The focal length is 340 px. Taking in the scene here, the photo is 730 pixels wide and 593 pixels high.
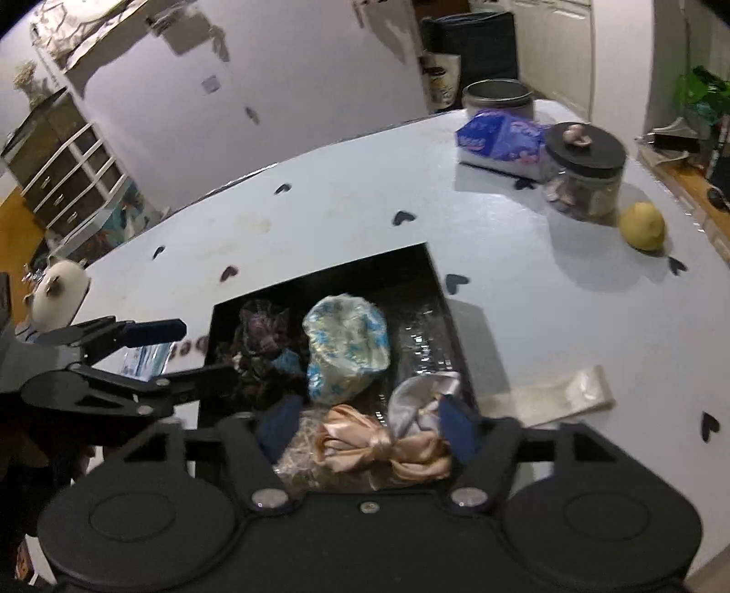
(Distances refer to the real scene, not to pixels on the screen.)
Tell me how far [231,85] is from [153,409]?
114.1cm

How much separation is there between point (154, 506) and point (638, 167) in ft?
1.868

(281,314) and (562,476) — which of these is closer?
(562,476)

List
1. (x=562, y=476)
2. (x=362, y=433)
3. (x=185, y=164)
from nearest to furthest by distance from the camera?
(x=562, y=476), (x=362, y=433), (x=185, y=164)

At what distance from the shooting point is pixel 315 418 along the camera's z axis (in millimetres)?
249

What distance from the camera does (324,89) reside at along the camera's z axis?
3.071 feet

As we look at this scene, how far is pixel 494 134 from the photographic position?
14.11 inches

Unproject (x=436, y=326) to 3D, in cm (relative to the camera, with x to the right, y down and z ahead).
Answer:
(5.2, 0.8, 26.8)

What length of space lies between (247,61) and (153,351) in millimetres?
969

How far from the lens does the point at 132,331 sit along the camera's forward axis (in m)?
0.218

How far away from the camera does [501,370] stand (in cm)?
25.9

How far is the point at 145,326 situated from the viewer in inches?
8.93

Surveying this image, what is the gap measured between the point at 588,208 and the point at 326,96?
0.984m

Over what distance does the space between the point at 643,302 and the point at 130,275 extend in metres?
0.760

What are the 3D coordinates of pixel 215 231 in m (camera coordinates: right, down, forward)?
(-0.251, -0.136, 0.490)

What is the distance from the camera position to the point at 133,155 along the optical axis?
94.0 cm

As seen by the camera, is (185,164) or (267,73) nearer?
(267,73)

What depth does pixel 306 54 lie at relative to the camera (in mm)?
825

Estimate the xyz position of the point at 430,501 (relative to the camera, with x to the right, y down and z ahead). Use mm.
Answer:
(10, 32, 51)

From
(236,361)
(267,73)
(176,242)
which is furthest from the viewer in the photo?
(267,73)

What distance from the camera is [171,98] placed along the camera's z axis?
0.825 m

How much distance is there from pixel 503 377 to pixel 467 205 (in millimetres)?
215

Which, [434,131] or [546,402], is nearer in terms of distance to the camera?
[546,402]
